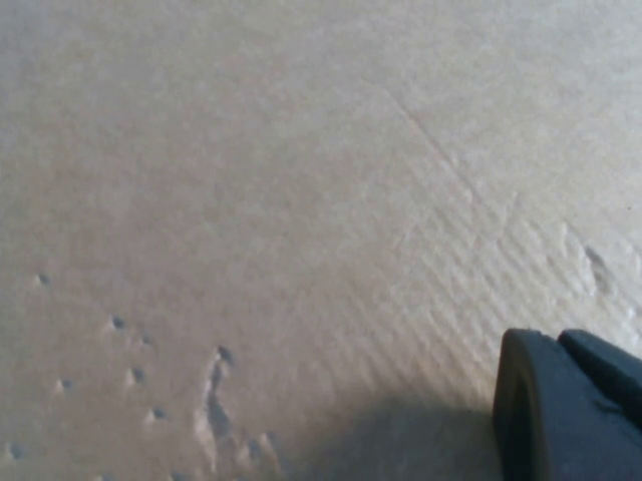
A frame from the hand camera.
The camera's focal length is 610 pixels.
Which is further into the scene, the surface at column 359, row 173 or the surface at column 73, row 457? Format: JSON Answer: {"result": "surface at column 359, row 173"}
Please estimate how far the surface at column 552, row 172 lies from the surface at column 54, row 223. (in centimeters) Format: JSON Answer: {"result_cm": 11.7}
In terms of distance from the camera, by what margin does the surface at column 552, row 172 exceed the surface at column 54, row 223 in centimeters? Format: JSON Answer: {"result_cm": 2.9}
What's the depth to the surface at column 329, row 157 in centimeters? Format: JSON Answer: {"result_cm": 14.5}
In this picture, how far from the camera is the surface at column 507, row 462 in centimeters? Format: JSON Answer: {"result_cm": 10.9}
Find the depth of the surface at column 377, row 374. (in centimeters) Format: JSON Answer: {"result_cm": 12.0}
